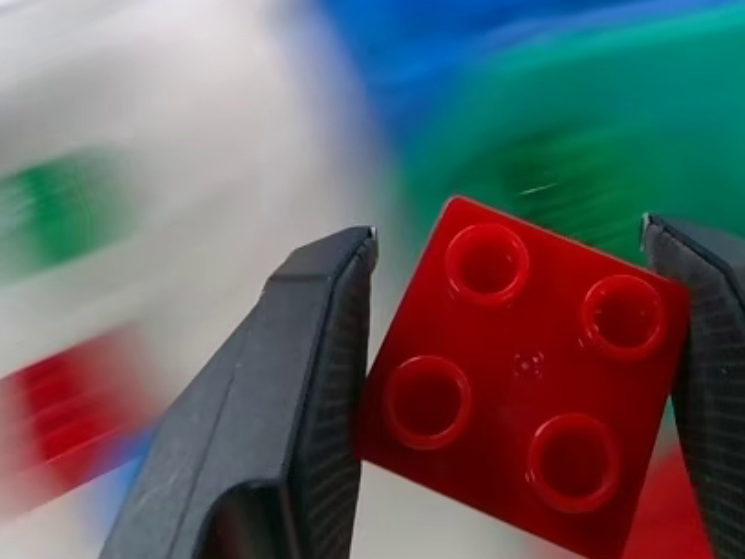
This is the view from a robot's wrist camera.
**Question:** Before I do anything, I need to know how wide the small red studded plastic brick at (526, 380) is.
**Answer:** The small red studded plastic brick at (526, 380) has a width of 3.2 cm.

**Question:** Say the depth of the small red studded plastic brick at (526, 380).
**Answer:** In this image, the depth of the small red studded plastic brick at (526, 380) is roughly 8.1 cm.

